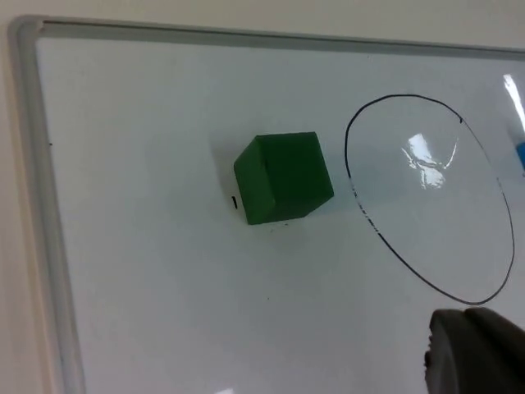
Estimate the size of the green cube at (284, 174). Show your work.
Actual size ≈ 6.6 cm
Edge pixels: (239, 186), (325, 164)
Size in the image = sqrt((325 - 239)^2 + (186 - 164)^2) = 89 px
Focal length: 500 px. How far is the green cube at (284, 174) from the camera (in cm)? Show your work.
Depth = focal length * actual size / size in the image = 500 * 6.6 / 89 = 37.1 cm
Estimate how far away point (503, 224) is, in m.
0.488
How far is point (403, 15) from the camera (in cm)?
54.1
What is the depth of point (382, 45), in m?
0.507
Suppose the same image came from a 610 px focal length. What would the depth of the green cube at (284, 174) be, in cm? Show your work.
Depth = focal length * actual size / size in the image = 610 * 6.6 / 89 = 45.2 cm
